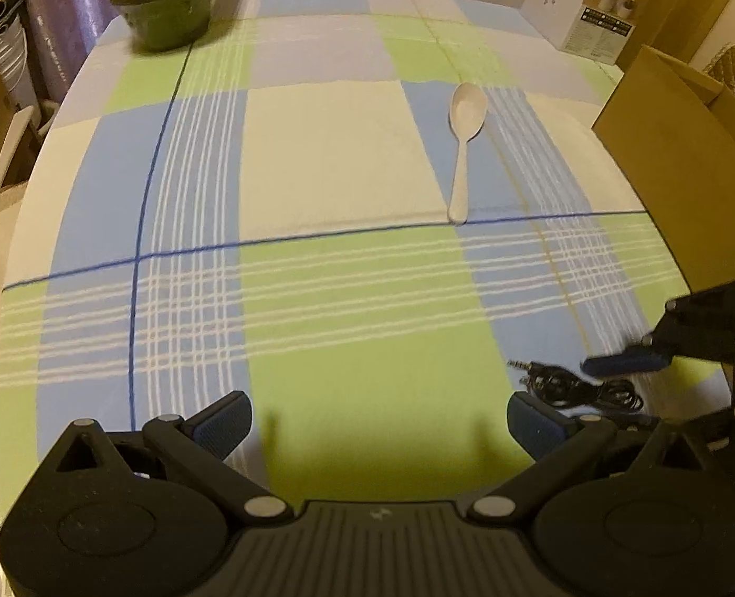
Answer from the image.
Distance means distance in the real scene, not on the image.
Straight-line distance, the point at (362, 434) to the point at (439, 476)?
0.047 metres
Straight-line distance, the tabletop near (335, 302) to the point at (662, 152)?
0.333 metres
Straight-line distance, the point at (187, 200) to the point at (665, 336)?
0.324 metres
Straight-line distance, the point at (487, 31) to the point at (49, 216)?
0.553 metres
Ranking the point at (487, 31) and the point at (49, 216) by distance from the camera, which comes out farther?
the point at (487, 31)
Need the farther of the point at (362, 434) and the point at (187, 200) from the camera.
the point at (187, 200)
